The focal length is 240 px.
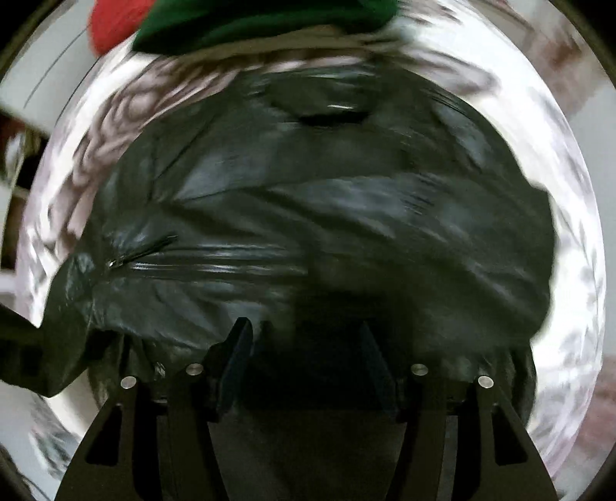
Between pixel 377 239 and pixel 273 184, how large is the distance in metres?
0.07

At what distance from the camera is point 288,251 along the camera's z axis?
0.448 ft

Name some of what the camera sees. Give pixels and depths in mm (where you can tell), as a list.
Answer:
- shiny black jacket (308,215): 141 mm
- floral bedspread (115,115)

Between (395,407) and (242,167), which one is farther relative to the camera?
(242,167)

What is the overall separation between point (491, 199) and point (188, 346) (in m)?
0.23

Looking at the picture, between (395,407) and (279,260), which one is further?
(279,260)

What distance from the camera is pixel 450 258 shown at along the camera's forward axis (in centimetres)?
13.0

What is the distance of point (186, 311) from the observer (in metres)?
0.14

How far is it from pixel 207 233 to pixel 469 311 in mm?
172

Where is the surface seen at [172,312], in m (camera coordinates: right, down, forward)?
(-0.091, 0.031, 0.141)

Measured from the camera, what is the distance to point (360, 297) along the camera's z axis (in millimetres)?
129

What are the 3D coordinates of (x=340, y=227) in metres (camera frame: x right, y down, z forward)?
(0.019, -0.023, 0.139)

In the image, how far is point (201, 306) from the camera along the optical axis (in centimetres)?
13.8

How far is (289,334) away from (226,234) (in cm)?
7.2

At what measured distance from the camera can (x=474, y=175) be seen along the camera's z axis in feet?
0.45

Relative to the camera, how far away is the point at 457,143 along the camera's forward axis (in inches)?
5.69

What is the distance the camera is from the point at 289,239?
138 millimetres
